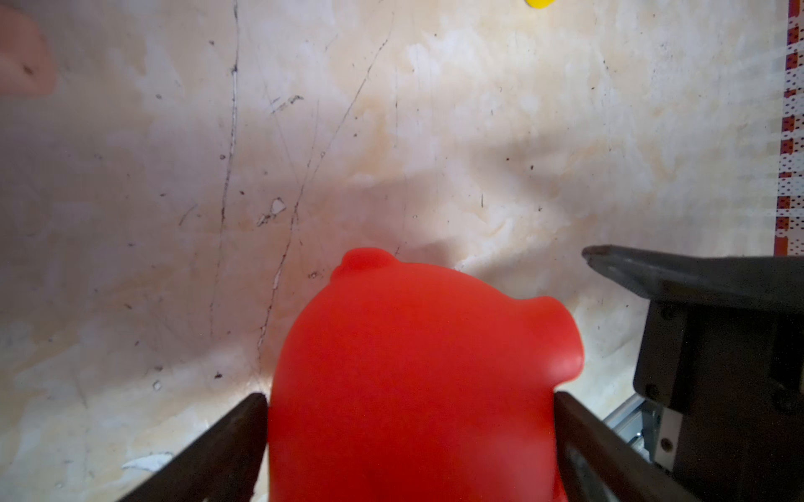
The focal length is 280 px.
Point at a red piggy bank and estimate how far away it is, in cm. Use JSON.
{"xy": [422, 367], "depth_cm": 7.7}
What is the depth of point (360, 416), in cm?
7.3
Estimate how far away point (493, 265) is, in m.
0.193
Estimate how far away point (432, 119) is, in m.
0.163
